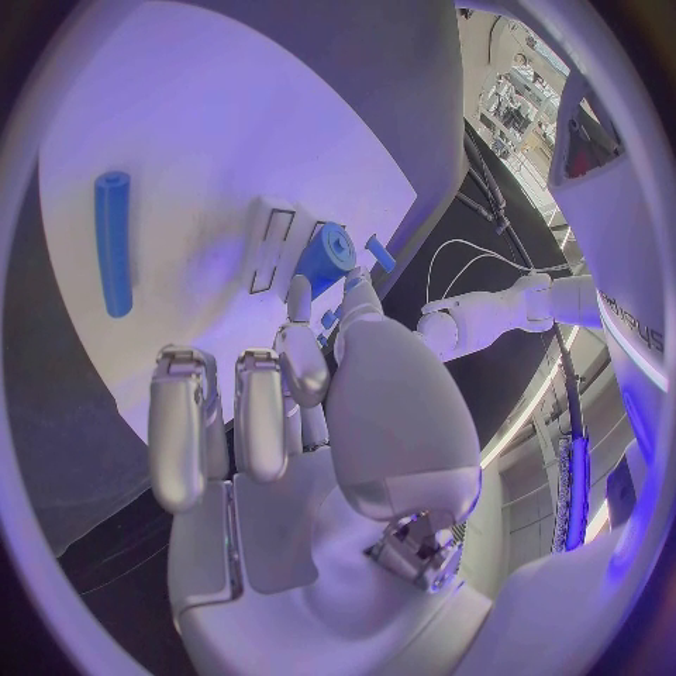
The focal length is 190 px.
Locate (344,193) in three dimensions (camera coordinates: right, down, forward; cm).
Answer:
(1.2, -10.2, 15.0)

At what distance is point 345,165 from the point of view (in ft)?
0.42

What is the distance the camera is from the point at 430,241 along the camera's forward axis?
2.009ft

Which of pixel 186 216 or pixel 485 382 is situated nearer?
pixel 186 216

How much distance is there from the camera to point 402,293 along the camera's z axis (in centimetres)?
72.4

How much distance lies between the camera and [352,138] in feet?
0.36

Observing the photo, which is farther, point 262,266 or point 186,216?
point 262,266

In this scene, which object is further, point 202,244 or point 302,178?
point 302,178

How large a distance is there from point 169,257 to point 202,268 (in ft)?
0.08

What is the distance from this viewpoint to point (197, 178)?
64 mm

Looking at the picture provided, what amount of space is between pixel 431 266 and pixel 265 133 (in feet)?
2.34

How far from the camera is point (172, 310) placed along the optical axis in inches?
3.81

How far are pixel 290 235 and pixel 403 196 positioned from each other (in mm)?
207

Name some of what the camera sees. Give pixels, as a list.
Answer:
- blue rod (113, 240)

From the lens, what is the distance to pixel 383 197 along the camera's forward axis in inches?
7.93

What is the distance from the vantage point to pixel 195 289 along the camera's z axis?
10.3 cm

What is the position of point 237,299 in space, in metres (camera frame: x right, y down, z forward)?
(-0.076, -0.025, 0.141)

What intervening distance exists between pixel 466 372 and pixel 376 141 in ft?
3.25
